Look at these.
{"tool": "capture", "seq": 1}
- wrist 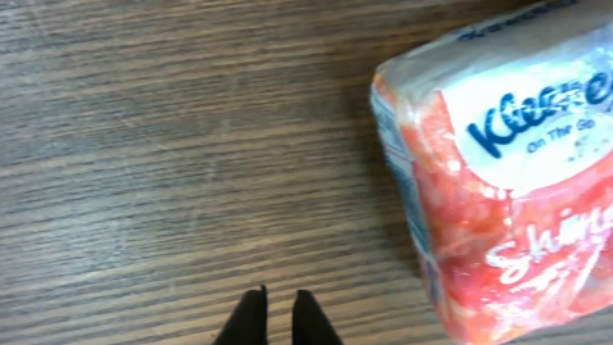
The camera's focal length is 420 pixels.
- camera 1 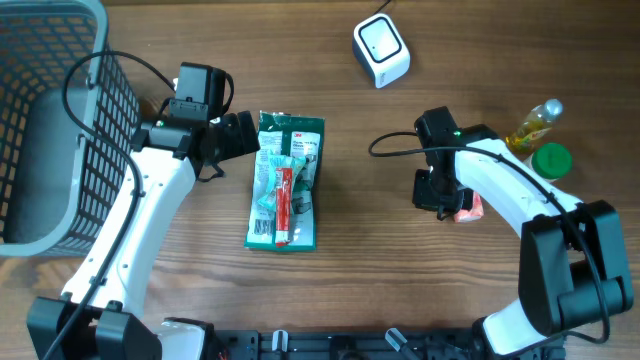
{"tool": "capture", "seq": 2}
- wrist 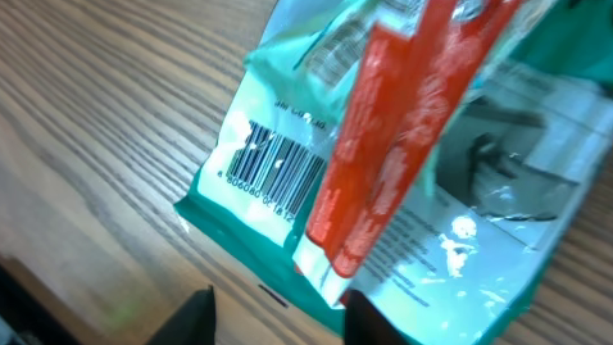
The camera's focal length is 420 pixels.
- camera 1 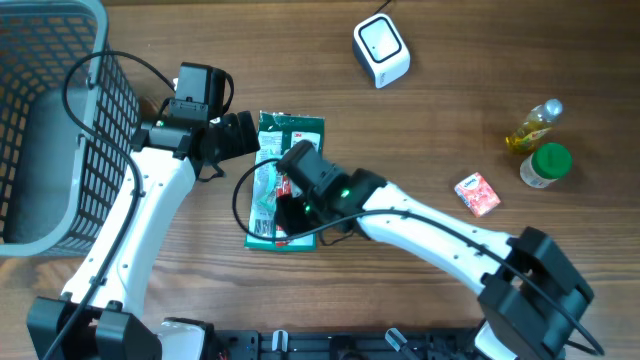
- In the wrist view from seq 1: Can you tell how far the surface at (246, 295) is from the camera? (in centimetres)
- 8.8 centimetres
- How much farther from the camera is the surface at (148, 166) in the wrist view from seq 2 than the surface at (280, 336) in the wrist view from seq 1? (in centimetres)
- 9.2 centimetres
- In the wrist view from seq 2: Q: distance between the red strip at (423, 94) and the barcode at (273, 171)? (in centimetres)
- 8.5 centimetres
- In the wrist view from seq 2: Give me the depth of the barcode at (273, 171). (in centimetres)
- 17.5 centimetres
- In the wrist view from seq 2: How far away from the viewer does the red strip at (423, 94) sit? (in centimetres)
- 10.3 centimetres
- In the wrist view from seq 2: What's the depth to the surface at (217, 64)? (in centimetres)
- 19.3 centimetres
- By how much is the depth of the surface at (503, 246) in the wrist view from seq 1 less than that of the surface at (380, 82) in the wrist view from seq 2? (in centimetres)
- 2.8 centimetres
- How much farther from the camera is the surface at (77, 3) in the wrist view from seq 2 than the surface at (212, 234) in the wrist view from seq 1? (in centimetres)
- 11.5 centimetres
